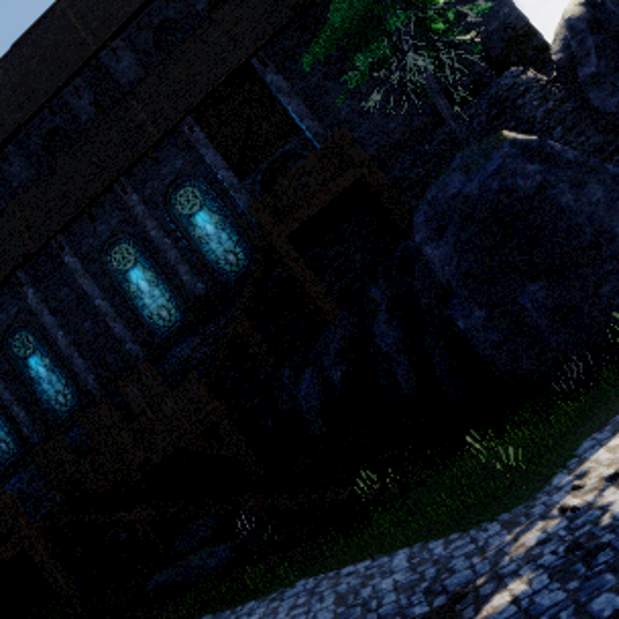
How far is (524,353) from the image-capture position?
18197mm

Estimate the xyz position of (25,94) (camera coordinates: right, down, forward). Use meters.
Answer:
(-12.15, -8.88, 27.97)

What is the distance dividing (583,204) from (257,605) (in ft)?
37.9

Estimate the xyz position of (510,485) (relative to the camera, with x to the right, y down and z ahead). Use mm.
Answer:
(3475, 3221, 11974)

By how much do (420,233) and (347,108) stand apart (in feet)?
21.3

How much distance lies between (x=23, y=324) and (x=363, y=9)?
48.5ft

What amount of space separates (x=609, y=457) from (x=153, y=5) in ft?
80.1

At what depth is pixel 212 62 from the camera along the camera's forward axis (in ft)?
77.8

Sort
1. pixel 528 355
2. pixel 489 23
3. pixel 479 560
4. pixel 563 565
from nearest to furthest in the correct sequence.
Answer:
pixel 563 565 → pixel 479 560 → pixel 528 355 → pixel 489 23

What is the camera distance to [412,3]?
67.6 ft

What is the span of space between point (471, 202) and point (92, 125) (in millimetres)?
16449

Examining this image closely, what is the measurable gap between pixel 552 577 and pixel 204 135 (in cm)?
1885

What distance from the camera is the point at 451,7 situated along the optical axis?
18.8 metres

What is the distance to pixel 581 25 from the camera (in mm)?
20320

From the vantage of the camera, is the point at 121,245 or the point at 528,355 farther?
the point at 121,245

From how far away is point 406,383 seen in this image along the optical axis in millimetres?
19846

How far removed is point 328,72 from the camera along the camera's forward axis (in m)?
23.1

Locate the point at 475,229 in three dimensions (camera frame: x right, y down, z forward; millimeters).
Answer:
(3828, -1734, 17443)

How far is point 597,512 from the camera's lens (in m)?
8.39

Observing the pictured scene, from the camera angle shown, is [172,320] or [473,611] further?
[172,320]

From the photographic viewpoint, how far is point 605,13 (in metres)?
20.2

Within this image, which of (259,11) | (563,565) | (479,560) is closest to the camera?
(563,565)
